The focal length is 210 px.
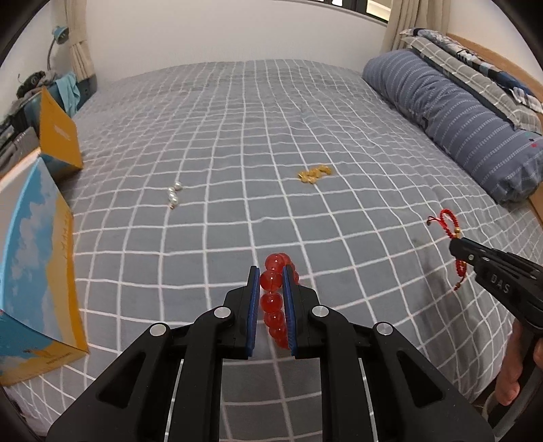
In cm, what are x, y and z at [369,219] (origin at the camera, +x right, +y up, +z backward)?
(12.6, 0.5, -24.6)

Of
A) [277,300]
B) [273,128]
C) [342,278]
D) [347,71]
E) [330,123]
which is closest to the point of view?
[277,300]

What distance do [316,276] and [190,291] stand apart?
122 millimetres

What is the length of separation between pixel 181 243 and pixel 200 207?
0.183ft

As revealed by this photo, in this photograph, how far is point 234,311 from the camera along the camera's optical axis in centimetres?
7.8

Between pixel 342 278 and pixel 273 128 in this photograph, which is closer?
pixel 342 278

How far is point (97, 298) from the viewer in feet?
0.506

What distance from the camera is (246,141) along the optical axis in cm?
36.7

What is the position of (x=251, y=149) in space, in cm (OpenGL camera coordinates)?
(-3.2, 12.9, -34.7)

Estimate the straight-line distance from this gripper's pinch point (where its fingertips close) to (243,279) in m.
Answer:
0.067

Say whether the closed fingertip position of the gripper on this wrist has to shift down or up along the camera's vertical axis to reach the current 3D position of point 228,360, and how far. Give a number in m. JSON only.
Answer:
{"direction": "down", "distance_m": 0.079}

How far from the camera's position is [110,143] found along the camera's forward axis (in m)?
0.384

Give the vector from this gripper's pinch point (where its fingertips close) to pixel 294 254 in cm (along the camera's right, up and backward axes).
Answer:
(2.5, 0.4, -7.9)

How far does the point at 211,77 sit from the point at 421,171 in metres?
0.825

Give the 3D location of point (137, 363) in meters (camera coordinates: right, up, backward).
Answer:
(-0.043, -0.045, -0.046)

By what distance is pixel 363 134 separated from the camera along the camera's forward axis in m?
0.446

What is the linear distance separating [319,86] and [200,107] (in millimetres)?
509

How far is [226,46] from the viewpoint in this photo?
2.449 feet

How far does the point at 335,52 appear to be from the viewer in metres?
0.806

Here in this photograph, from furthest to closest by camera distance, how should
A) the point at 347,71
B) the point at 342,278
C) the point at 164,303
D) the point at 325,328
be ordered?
the point at 347,71, the point at 342,278, the point at 164,303, the point at 325,328

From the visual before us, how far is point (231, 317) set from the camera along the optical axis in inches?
2.81

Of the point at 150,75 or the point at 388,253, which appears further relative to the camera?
the point at 150,75

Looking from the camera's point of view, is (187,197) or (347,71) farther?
(347,71)

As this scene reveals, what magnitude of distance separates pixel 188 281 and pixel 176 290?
0.014 m

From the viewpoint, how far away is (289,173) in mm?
302

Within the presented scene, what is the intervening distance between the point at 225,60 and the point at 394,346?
118.3cm

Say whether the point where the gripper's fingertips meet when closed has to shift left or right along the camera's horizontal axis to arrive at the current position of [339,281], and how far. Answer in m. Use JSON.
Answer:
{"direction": "right", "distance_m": 0.069}
